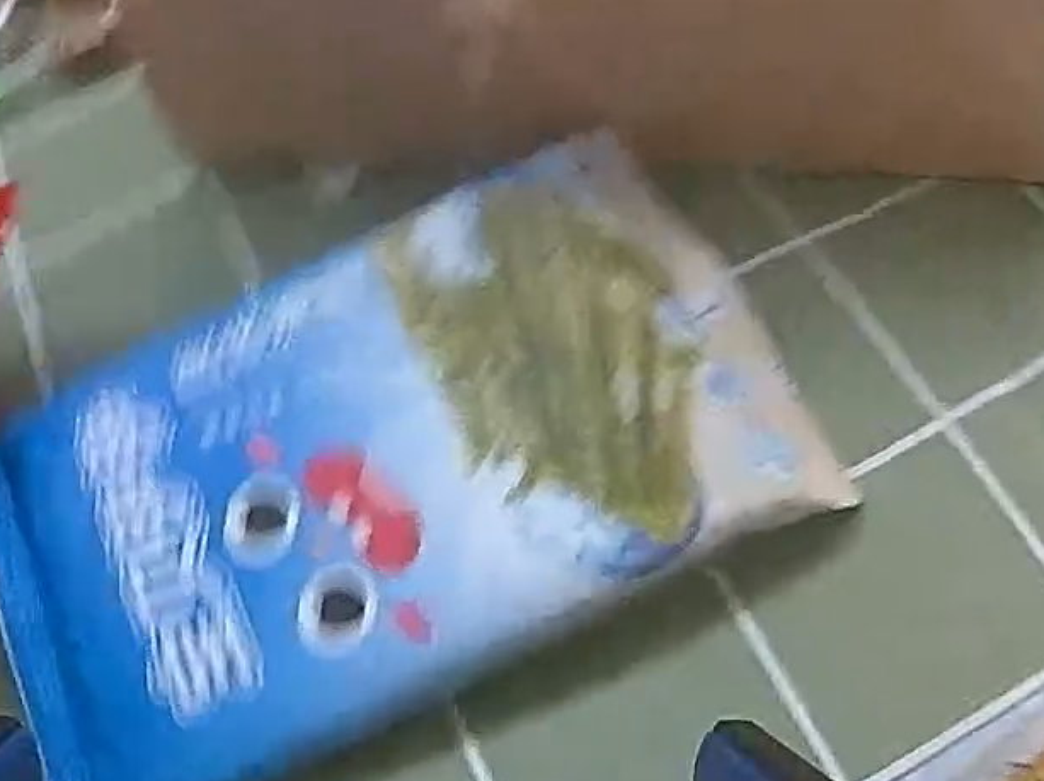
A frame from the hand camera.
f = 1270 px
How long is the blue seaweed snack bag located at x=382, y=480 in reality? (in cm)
15.2

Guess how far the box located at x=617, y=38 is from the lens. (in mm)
233

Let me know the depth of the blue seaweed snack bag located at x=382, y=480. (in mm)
224

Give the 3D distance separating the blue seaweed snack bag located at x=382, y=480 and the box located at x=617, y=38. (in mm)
96

